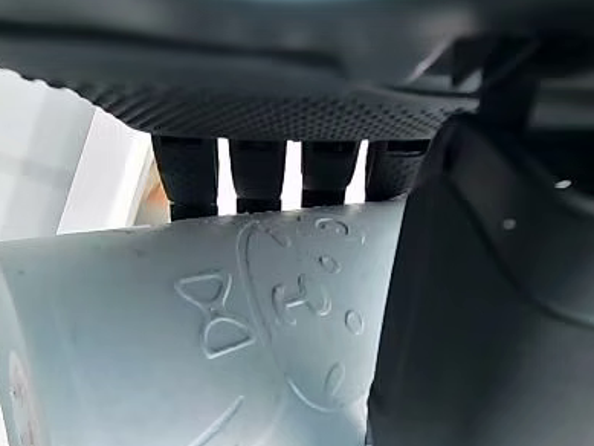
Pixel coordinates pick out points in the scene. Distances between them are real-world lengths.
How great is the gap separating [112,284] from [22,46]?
0.132 feet

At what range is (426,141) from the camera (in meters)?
0.12

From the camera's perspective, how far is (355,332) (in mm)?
93

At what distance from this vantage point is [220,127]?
0.09 m

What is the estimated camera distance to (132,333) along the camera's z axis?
78 mm

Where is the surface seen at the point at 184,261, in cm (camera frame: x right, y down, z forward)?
(-2.2, 0.8, 8.9)

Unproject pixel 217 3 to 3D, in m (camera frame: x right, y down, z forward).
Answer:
(-0.008, -0.022, 0.049)

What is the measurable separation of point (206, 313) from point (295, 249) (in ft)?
0.08

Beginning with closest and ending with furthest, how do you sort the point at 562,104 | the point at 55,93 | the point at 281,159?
the point at 562,104
the point at 281,159
the point at 55,93

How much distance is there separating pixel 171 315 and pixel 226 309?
0.01 metres

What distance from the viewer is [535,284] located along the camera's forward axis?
0.159ft

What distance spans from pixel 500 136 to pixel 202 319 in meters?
0.06

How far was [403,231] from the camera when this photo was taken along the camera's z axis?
2.56 inches

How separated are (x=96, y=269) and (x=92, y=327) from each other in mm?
12

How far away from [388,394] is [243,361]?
28 millimetres

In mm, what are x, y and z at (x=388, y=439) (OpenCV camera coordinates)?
(15, 35, 70)

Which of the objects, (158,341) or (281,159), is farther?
(281,159)

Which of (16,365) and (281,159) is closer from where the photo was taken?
(16,365)

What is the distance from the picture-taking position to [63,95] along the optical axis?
46.9 centimetres

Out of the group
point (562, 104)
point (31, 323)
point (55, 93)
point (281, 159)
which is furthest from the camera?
point (55, 93)

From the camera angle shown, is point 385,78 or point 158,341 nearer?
point 385,78

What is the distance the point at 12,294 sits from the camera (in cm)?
7.6

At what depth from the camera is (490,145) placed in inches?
1.99
